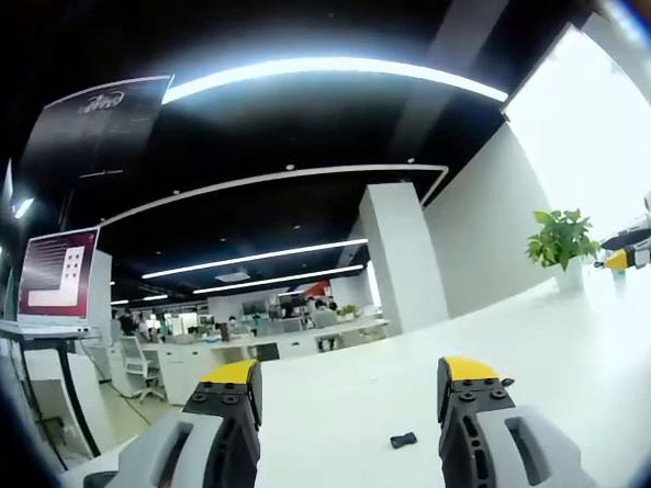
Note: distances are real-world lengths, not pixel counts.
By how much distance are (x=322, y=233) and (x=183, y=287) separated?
137.86 inches

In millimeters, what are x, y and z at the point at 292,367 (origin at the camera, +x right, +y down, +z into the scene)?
(-129, 457, 771)

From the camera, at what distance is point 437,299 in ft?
8.485

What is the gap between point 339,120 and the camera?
2022 mm

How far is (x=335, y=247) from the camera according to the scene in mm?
4740

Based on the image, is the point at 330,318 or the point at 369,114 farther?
the point at 330,318

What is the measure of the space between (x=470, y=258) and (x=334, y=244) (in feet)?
8.561

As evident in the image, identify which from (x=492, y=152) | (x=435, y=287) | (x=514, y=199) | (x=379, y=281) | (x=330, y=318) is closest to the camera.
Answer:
(x=514, y=199)

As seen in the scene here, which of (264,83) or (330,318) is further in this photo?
(330,318)

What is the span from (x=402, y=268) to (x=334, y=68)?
2.269m

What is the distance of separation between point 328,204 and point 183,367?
294.7 centimetres

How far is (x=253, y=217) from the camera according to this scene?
340.2 centimetres

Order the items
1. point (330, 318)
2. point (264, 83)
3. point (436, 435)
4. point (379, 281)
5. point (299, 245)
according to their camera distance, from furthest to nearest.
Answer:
1. point (299, 245)
2. point (330, 318)
3. point (379, 281)
4. point (264, 83)
5. point (436, 435)

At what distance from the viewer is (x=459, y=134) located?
7.259 ft

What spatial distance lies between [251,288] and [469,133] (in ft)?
15.496

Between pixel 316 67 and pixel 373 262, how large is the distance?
2.589m

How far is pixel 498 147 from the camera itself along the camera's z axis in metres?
1.916

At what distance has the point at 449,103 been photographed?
179.7cm

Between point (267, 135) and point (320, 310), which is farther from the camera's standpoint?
point (320, 310)

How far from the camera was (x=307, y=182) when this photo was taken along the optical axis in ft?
9.580

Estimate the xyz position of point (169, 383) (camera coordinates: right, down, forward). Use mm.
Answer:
(-1830, 1540, 1852)

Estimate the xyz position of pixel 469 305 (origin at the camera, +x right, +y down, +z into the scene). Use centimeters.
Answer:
(197.8, 83.9, 269.2)

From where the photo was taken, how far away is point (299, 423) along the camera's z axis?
287 mm
